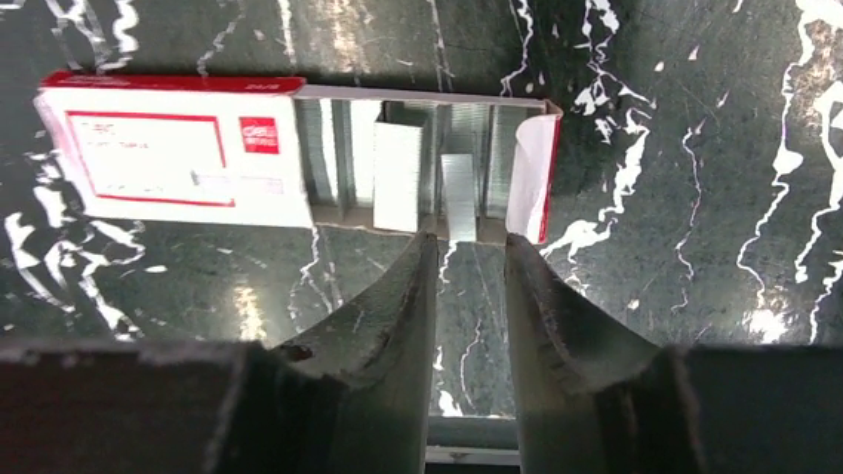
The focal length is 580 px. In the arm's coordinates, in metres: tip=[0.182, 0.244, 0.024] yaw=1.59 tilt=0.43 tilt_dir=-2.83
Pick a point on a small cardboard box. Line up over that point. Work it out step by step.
Small cardboard box: pixel (166, 148)
Where the gripper would land: (477, 236)
Offset right in the image ≈ -0.081 m
Offset up in the image ≈ 0.024 m
Image right, in the arm's axes = (cos(yaw), sin(yaw)) = (cos(1.59), sin(1.59)) = (-0.019, 1.000)
Image up, in the arm's axes = (-sin(yaw), cos(yaw)) = (-1.000, -0.019)
Move = offset right · image right + offset up · image up = -0.081 · (-0.019, 1.000) + 0.024 · (-1.000, -0.019) = (-0.022, -0.081) m
New position = tip + move = (0.182, 0.244) + (-0.022, -0.081) = (0.160, 0.163) m
Distance to move = √((-0.022)² + (-0.081)²) = 0.084 m
Lined up already (within 0.02 m)? 0.084 ≥ 0.02, so no
